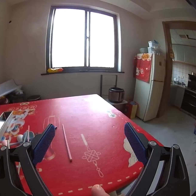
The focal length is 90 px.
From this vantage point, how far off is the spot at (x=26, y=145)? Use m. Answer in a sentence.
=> It's roughly 0.056 metres from the lens.
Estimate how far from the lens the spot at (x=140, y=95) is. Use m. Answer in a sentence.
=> I'd say 1.798 metres.
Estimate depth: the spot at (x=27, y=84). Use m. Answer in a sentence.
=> I'd estimate 1.179 metres.
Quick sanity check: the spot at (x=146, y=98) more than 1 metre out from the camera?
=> Yes
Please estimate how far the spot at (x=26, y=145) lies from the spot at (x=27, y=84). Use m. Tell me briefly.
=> Looks like 1.567 metres.
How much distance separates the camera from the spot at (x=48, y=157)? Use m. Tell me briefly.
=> 0.239 metres or so.
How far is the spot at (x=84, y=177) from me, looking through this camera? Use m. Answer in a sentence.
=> The camera is 0.191 metres from the spot at (x=84, y=177).
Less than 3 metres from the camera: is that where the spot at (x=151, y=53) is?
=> Yes
